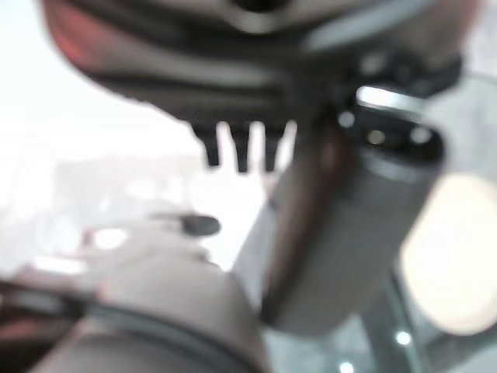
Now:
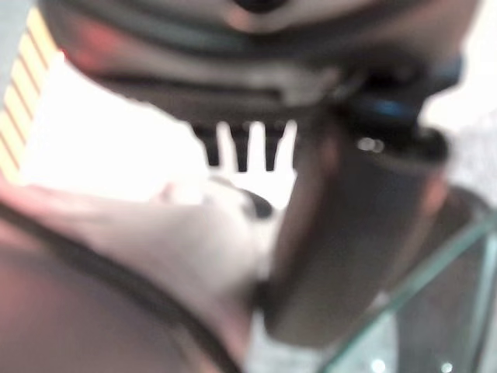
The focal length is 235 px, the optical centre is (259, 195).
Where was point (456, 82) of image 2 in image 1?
on the gripper
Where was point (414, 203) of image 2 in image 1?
on the gripper
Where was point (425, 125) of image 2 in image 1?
on the gripper
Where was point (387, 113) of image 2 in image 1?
on the gripper
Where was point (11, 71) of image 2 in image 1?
out of view
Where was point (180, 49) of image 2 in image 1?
on the gripper
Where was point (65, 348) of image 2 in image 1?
out of view
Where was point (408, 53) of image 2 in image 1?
on the gripper
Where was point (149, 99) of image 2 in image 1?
on the gripper
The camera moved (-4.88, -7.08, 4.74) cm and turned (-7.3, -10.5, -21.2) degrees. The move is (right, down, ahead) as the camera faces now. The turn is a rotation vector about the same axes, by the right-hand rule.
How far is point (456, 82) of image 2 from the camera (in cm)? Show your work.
Same point in image 1: it moves with the camera, so can't triangulate
Depth by eye ≈ 5.2 cm
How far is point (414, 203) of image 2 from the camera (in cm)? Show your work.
Same point in image 1: it moves with the camera, so can't triangulate
Depth by eye ≈ 4.6 cm
